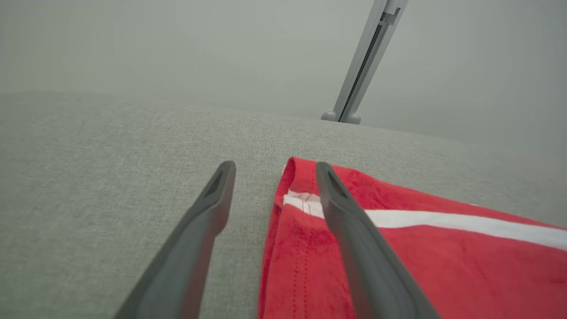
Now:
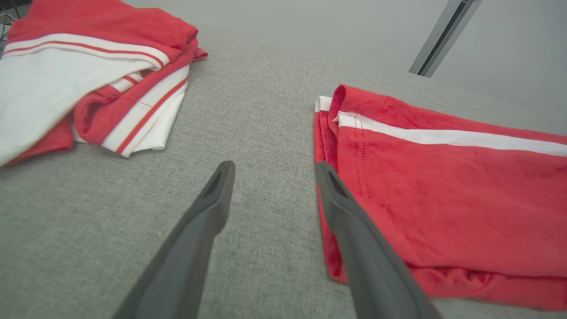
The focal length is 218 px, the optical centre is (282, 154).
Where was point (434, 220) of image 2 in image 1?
out of view
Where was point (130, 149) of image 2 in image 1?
out of view
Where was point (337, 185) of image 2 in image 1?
on the gripper
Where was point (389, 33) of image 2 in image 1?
[309, 65]
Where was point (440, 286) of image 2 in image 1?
out of view
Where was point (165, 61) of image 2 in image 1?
out of view
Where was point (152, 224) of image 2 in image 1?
out of view
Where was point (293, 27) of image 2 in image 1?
[197, 68]
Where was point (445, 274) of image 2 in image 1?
out of view
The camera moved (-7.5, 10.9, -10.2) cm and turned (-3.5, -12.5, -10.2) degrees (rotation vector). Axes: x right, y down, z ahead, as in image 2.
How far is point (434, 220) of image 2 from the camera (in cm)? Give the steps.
Match in image 1: out of view, so can't triangulate
Estimated depth ≈ 13.8 cm
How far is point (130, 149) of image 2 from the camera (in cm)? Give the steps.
Match in image 1: out of view, so can't triangulate
Estimated depth ≈ 14.2 cm
